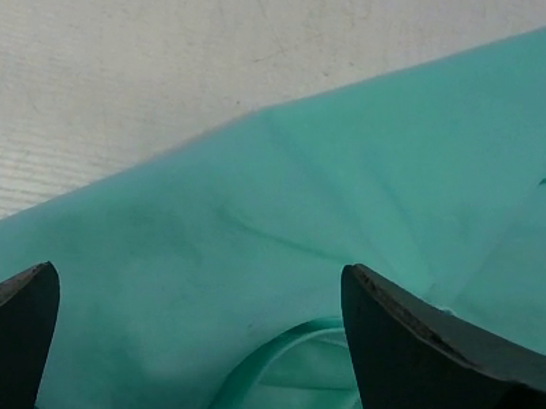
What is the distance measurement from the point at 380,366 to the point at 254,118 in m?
0.164

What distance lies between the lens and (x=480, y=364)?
3.23 inches

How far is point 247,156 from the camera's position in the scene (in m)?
0.247

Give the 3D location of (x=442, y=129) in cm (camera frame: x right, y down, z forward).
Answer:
(9.2, -4.1, 30.4)

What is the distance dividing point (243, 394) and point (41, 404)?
7.8cm

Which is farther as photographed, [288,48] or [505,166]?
[505,166]

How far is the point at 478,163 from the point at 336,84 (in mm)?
94

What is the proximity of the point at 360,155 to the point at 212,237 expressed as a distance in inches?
3.80

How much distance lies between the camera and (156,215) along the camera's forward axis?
0.220 metres

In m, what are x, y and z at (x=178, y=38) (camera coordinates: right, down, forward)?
(-0.046, -0.080, 0.255)

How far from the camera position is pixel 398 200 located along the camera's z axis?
0.286 metres

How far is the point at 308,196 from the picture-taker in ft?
0.846

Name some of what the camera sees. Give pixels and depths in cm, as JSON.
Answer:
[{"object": "table", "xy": [59, 16], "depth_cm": 23.1}]

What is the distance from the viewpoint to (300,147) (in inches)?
10.39

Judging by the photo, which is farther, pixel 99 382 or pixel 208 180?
pixel 208 180

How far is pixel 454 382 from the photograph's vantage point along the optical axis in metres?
0.082

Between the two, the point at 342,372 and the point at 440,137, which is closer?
the point at 342,372

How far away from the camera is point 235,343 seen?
219 mm
